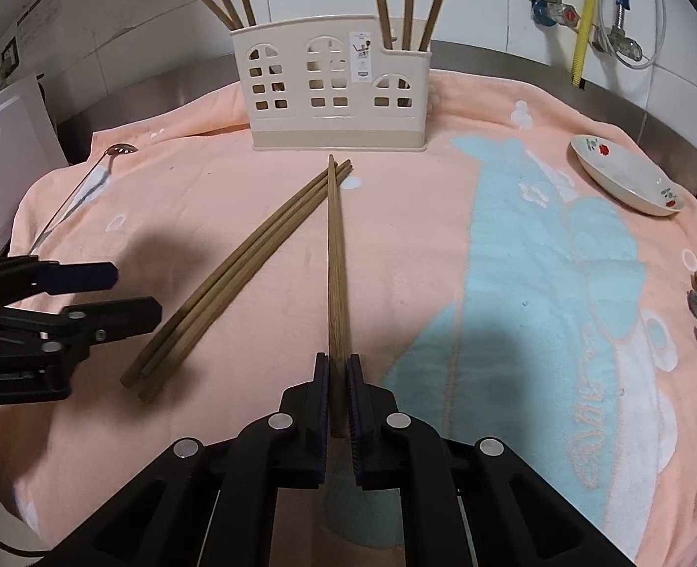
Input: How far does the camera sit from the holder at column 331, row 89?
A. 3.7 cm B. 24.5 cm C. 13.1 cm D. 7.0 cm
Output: B
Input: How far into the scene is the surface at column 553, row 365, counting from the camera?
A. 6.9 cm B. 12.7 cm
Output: B
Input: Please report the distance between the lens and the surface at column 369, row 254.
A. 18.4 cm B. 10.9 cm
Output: A
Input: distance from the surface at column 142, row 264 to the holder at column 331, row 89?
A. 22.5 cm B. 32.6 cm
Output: A
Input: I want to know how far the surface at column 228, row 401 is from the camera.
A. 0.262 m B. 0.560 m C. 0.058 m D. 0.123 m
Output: D
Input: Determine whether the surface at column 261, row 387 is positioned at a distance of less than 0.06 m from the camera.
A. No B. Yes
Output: A
